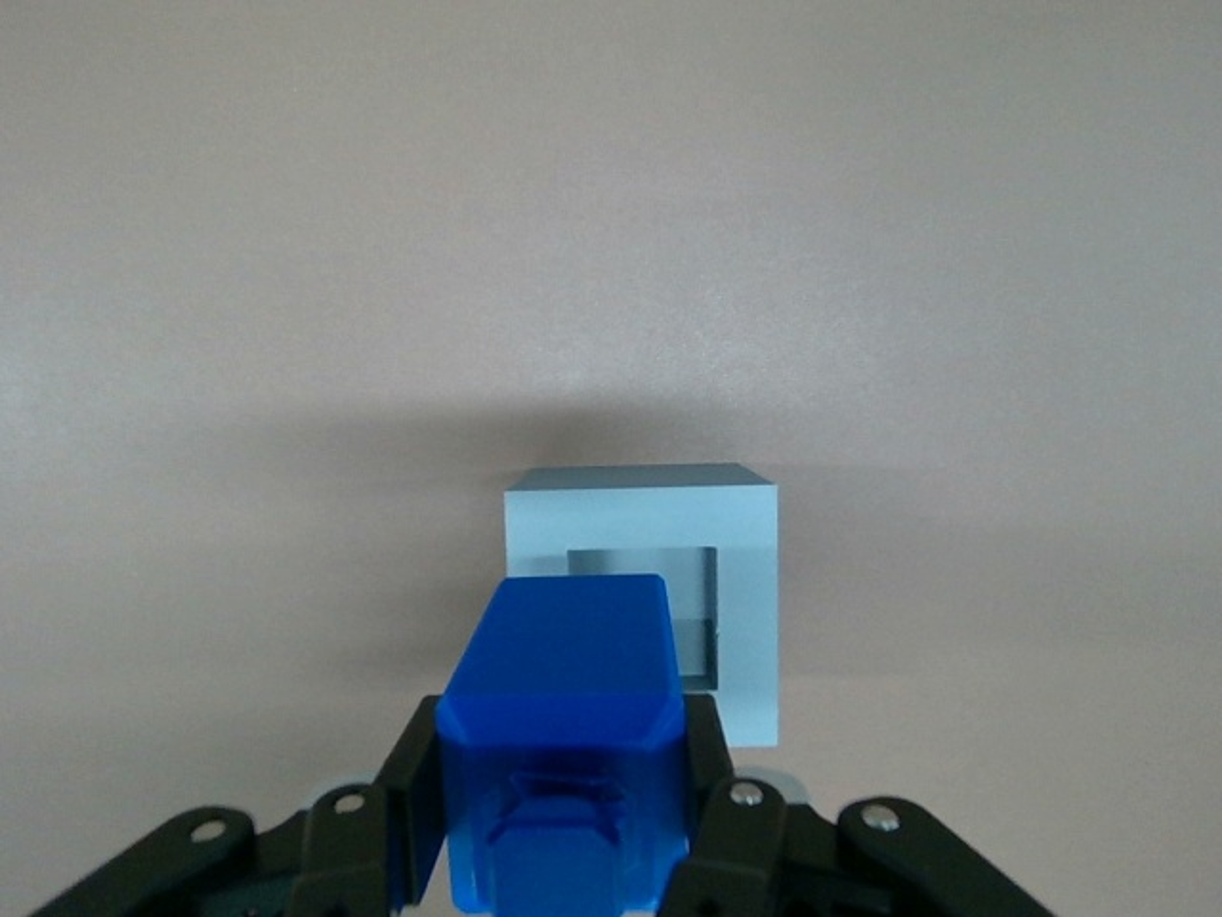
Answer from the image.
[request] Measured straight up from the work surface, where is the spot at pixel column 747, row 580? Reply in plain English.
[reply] It's 7.9 centimetres up.
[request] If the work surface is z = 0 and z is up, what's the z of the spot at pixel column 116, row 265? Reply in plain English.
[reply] Its height is 0.0 centimetres.
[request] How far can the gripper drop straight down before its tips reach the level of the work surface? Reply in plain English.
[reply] The tips are 16.9 centimetres up.
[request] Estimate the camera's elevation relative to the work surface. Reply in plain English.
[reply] It's 31.8 centimetres up.
